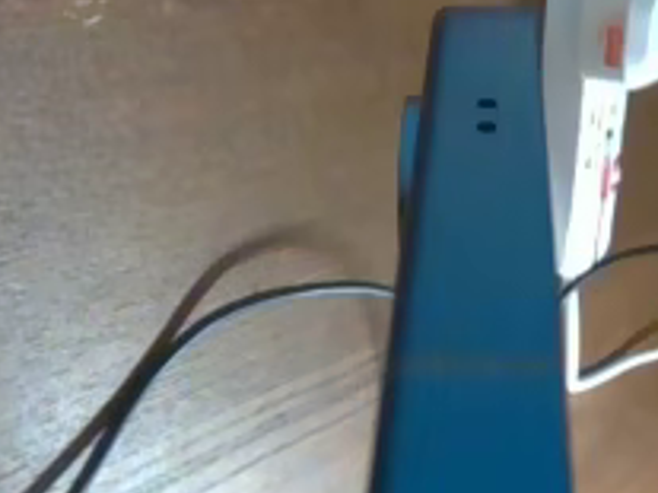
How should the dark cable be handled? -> Lift it gently without yanking or sharply bending it, since it may be plugged in.
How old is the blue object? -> Can't tell from the photo.
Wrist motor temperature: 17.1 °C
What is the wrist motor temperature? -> The wrist motor temperature is 17.1 °C.
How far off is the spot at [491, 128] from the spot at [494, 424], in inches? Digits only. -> 1.9
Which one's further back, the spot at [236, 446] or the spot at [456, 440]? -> spot at [236, 446]
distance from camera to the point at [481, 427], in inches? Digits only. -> 3.3
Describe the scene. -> A long blue object with two small dark holes near its top stands out over a brown, wood-like surface. A dark cable curves across the surface on the left and continues on the right. At the upper right there is a white object with red-orange parts, and a white cable runs below it.
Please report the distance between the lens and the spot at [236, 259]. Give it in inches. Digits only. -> 14.3
